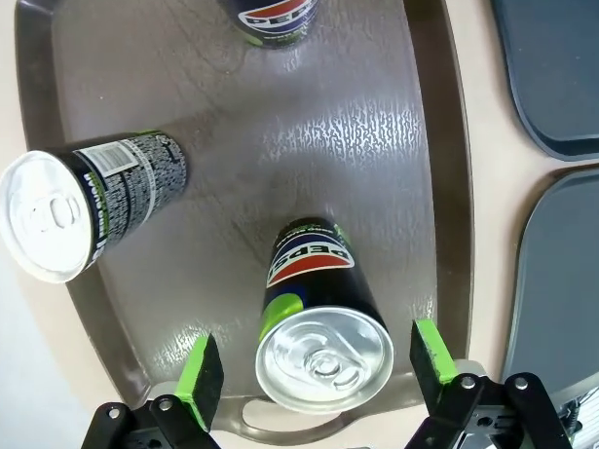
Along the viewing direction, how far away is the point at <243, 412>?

The point at <243, 412> sits about 27.0 centimetres away.

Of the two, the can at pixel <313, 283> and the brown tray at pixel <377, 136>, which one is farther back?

I think the brown tray.

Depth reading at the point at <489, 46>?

I'd say 19.5 centimetres.

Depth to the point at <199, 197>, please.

Its depth is about 22.4 centimetres.

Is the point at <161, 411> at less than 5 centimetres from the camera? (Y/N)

N

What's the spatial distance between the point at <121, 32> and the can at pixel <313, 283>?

I get 20.4 centimetres.

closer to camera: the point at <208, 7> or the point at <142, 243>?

That's the point at <208, 7>.

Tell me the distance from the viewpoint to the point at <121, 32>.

19.1 centimetres from the camera.

